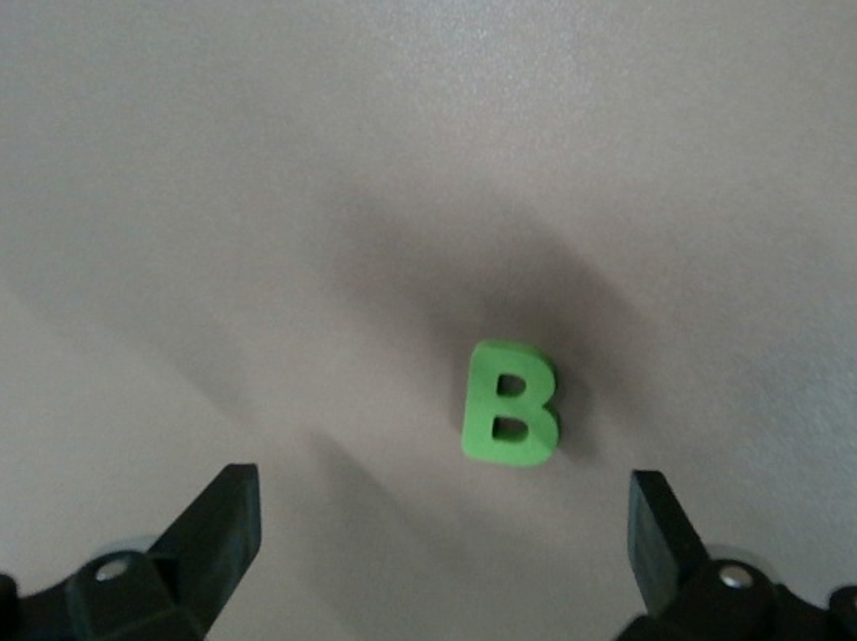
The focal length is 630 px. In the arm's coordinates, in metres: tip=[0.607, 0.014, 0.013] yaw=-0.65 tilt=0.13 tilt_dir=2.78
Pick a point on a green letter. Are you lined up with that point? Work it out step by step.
Green letter: at (509, 429)
Where the gripper would land: (455, 473)
Error right in the picture: about 0.016 m
Error up in the picture: about 0.014 m
Picture right, in the arm's axes = (cos(yaw), sin(yaw)) = (cos(-0.65), sin(-0.65)) = (0.796, -0.605)
Picture up, in the arm's axes = (-sin(yaw), cos(yaw)) = (0.605, 0.796)
Move = error right * picture right + error up * picture up = 0.016 * (0.796, -0.605) + 0.014 * (0.605, 0.796) = (0.021, 0.001) m
New position = tip + move = (0.607, 0.014) + (0.021, 0.001) = (0.628, 0.015) m
Distance to move = sqrt(0.021^2 + 0.001^2) = 0.021 m
Lined up (within 0.02 m)? 0.021 >= 0.02, so no
